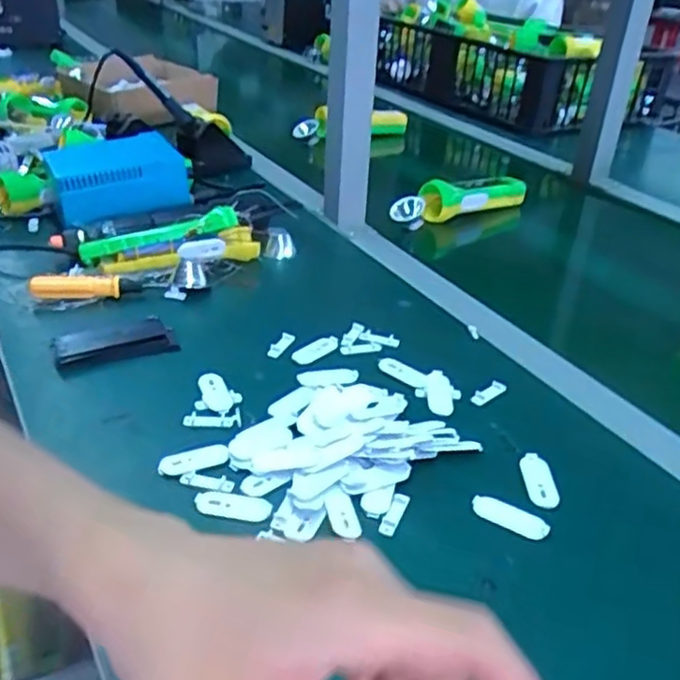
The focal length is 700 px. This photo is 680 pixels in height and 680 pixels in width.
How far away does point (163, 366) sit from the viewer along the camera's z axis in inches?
23.66

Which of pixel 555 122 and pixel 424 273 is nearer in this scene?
pixel 424 273

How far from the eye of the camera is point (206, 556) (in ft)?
0.765

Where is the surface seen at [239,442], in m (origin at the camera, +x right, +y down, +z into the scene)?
(-0.074, 0.075, 0.512)

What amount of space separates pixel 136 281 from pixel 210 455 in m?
0.276

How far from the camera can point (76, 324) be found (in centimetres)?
64.0

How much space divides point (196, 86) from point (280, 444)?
0.961 meters

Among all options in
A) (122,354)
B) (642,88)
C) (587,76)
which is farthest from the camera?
(642,88)

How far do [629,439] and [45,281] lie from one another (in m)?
0.548

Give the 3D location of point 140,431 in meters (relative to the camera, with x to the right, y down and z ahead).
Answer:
(-0.151, 0.069, 0.525)

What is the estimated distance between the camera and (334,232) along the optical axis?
2.839 ft

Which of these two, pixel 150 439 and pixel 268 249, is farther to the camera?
pixel 268 249

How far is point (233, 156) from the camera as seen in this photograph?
1028mm

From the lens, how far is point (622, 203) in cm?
106.2

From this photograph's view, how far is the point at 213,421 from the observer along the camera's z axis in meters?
0.536

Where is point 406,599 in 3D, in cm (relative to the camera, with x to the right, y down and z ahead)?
(2.0, 7.9, 21.1)

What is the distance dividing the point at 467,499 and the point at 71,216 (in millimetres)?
536

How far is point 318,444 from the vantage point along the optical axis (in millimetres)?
503

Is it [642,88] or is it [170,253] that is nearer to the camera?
[170,253]

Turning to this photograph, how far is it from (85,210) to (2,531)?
1.805 feet

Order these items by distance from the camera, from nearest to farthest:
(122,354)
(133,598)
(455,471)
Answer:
(133,598), (455,471), (122,354)

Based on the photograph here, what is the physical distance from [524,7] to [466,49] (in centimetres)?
77.4

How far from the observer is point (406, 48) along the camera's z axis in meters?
1.649
